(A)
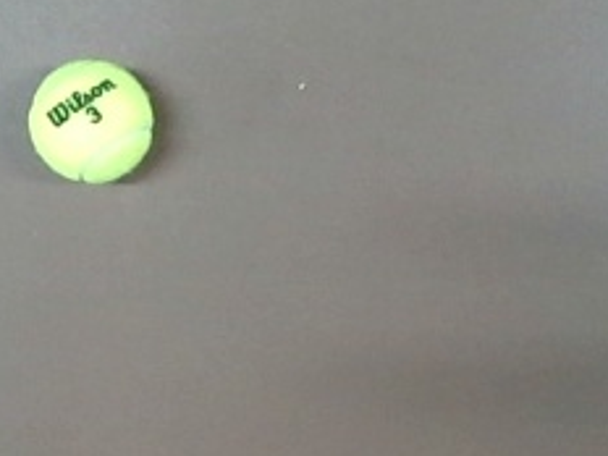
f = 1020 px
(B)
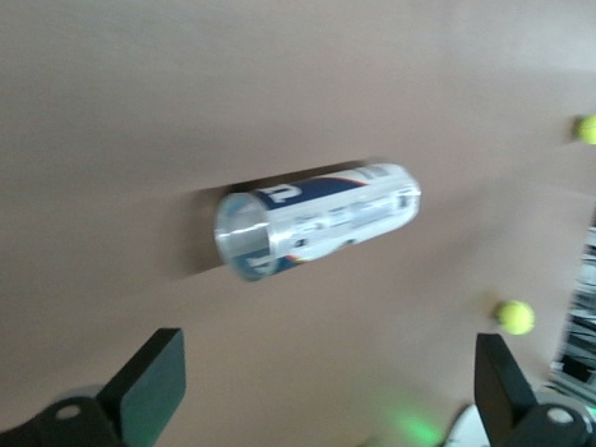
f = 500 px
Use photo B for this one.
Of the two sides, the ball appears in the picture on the right.
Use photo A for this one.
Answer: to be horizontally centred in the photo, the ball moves right.
